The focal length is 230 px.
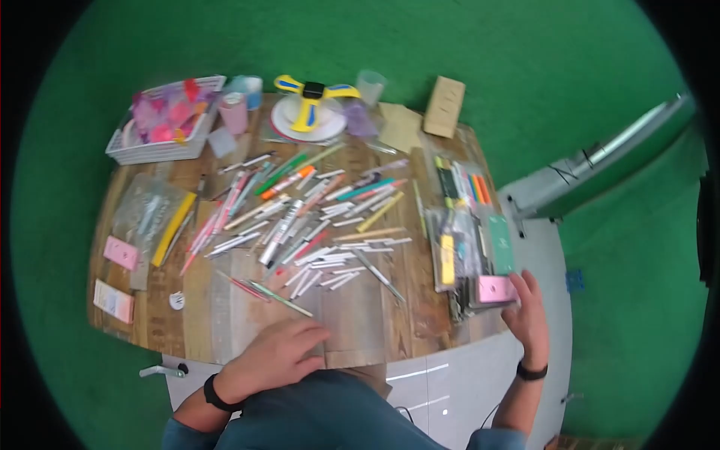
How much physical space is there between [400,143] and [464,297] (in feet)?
1.368

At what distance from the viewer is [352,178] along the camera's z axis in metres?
0.522

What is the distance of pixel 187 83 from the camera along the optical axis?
400 mm

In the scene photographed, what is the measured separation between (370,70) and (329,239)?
17.92 inches

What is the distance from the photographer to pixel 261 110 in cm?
51.6

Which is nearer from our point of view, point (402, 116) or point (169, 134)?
point (169, 134)

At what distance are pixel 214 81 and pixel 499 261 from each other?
85.5cm

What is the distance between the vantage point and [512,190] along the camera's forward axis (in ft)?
6.055

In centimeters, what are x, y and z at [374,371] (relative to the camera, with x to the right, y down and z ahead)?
(2.8, 34.9, 49.0)

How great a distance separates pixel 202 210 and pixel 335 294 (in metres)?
0.330

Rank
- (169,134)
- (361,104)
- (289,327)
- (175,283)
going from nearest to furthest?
(289,327)
(175,283)
(169,134)
(361,104)

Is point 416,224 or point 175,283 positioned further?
point 416,224

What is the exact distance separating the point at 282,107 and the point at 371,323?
555 millimetres

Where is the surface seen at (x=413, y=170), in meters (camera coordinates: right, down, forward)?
(0.126, -0.149, 0.566)

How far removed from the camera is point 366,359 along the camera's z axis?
388 millimetres

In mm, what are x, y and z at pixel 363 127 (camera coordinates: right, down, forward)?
(1, -270, 571)

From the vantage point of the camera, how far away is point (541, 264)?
5.287 ft

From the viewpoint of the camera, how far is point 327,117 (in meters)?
0.529

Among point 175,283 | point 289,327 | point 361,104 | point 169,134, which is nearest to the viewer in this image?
point 289,327

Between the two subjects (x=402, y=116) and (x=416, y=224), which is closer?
(x=416, y=224)

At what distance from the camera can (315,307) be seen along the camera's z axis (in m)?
0.404

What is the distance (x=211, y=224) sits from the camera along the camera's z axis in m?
0.389

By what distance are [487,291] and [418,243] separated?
0.604 feet
